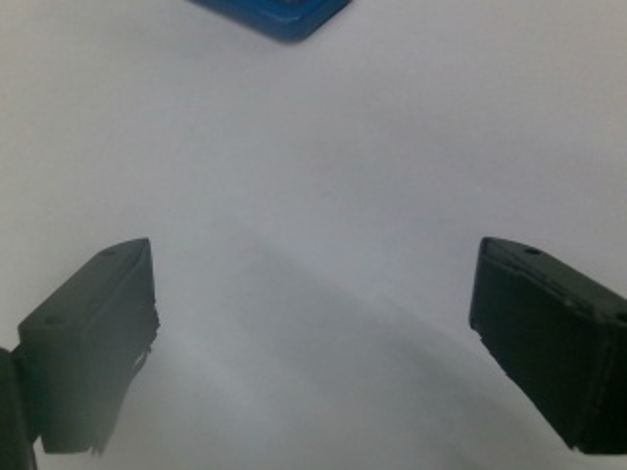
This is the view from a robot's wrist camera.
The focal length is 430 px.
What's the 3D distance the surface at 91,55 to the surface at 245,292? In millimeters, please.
152 mm
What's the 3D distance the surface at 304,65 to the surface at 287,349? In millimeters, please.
126 mm
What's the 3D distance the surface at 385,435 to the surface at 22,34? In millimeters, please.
256 mm
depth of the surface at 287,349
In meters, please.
0.129 m
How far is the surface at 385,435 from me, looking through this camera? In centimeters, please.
11.8 cm
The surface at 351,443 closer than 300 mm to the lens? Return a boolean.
true
